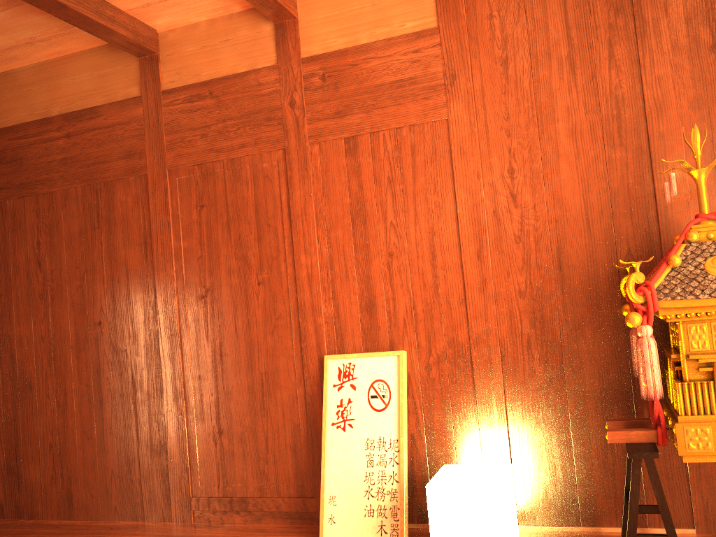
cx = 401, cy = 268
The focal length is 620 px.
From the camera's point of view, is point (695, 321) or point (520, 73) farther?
point (520, 73)

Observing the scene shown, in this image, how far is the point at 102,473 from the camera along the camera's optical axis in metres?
3.27

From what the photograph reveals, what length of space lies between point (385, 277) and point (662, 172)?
124 centimetres

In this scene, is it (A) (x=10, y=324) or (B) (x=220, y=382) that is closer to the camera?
(B) (x=220, y=382)

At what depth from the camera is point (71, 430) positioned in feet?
11.0

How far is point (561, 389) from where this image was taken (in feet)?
8.43

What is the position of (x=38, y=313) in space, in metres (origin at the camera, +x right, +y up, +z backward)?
(-2.01, -0.25, -3.43)

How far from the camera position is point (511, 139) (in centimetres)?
266

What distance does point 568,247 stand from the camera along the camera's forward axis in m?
2.57

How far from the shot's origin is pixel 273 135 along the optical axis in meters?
3.00

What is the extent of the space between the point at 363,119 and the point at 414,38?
0.42 m

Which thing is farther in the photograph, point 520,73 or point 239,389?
point 239,389

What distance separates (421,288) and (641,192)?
999 mm

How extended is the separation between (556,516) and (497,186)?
55.3 inches

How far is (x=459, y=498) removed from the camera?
224 centimetres

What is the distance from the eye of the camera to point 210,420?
3.08m

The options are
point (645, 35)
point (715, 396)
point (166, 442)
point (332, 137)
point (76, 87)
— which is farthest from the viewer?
point (76, 87)

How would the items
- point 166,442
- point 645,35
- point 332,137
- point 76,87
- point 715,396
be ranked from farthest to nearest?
point 76,87 → point 166,442 → point 332,137 → point 645,35 → point 715,396

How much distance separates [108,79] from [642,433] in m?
3.12

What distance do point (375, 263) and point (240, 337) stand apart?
2.61 ft

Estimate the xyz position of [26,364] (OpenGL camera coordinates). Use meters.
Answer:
(-2.09, -0.54, -3.45)

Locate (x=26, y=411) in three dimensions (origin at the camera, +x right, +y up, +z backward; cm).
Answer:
(-208, -80, -344)

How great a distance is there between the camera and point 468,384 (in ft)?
8.82
